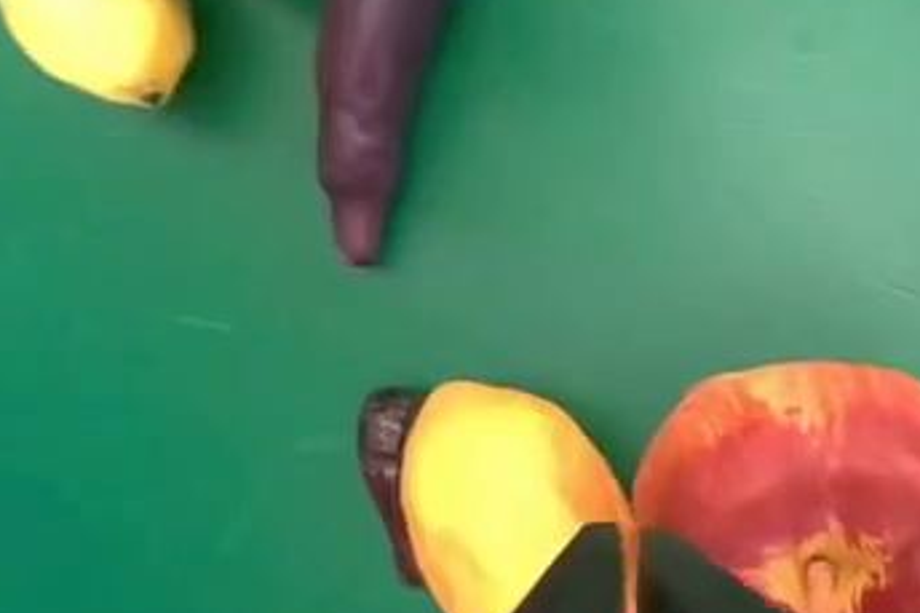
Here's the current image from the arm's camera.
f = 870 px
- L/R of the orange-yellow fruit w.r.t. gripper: left
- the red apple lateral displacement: right by 0.039 meters
